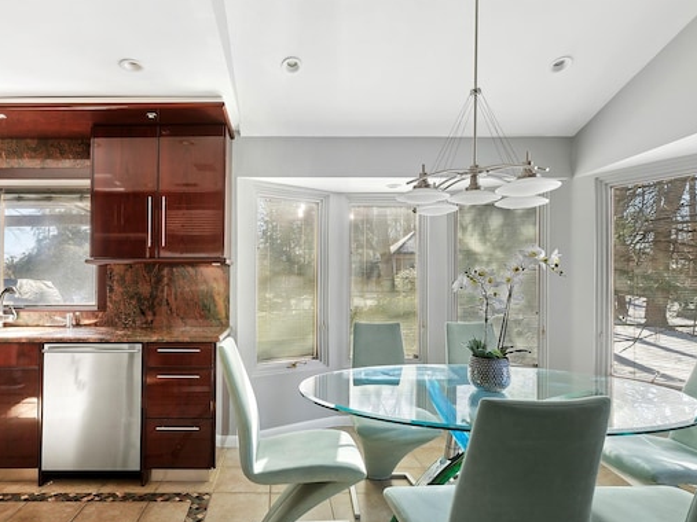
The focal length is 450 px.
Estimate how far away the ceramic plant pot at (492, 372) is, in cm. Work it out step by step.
Opposite edges: (468, 373), (510, 373)
Actual span ≈ 19.3 cm
Span in the image = 510 - 468 = 42 px
Depth = focal length * actual span / span in the image = 450 * 19.3 / 42 = 206.8 cm
